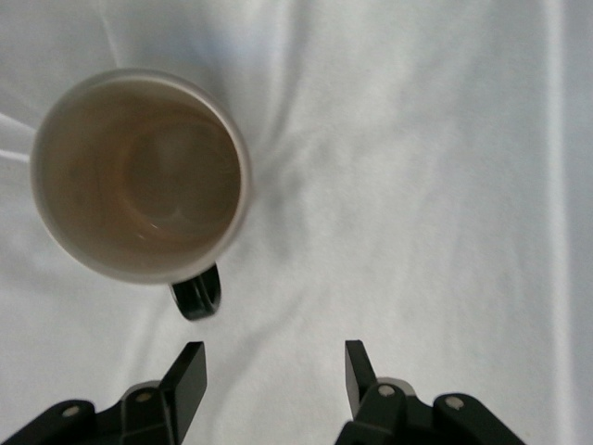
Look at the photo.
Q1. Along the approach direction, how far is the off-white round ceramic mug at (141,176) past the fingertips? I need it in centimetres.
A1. approximately 8 centimetres

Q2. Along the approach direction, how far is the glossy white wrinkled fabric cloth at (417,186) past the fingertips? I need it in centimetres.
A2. approximately 10 centimetres

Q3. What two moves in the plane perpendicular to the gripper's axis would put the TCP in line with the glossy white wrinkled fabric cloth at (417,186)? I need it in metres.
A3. right: 0.10 metres, then up: 0.08 metres

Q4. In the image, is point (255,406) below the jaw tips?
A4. yes

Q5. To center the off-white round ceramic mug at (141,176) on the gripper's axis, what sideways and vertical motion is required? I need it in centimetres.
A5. left: 9 centimetres, then up: 8 centimetres

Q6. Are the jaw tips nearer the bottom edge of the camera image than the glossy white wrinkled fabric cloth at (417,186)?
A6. yes

